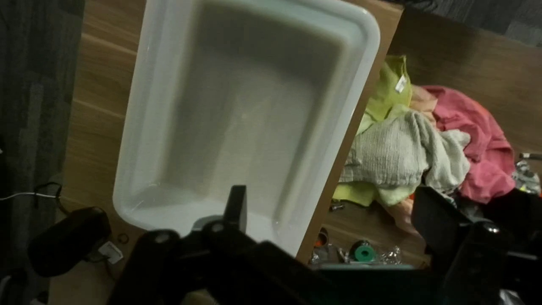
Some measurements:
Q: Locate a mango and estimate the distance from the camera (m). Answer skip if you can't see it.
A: skip
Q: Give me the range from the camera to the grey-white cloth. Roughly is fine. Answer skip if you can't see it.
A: 0.65 m
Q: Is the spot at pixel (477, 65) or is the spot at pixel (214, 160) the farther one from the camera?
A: The spot at pixel (477, 65)
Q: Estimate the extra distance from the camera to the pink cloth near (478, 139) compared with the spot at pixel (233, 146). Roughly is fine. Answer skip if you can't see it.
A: 0.20 m
